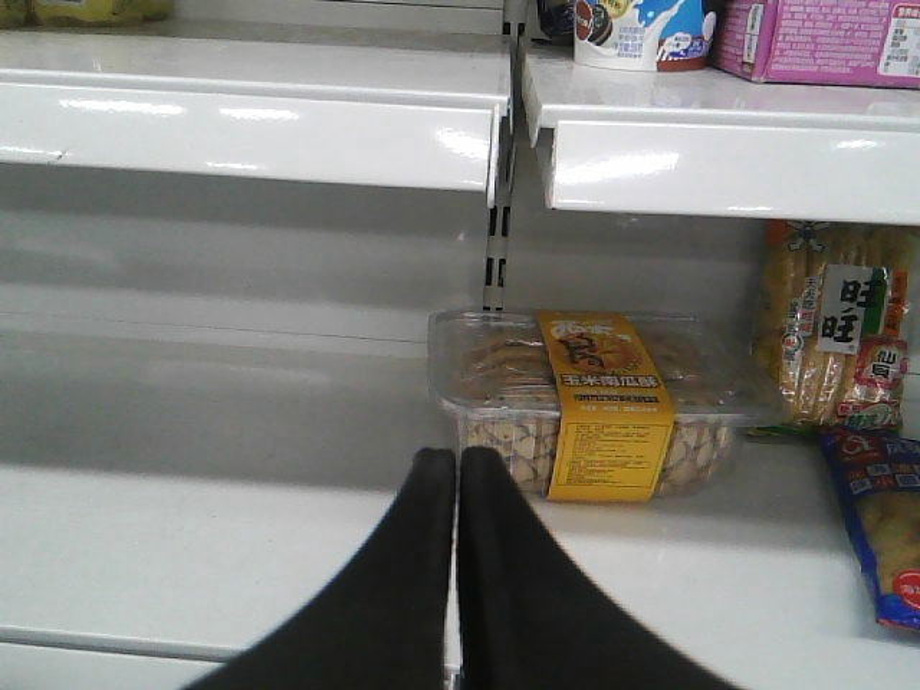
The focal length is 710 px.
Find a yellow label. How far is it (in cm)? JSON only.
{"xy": [618, 410], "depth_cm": 45.4}
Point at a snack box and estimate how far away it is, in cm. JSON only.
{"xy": [490, 374], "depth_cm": 49.8}
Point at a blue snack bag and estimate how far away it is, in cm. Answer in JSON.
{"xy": [873, 466], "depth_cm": 50.8}
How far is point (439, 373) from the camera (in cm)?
50.2
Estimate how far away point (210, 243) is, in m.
0.665
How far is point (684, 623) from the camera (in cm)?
41.6
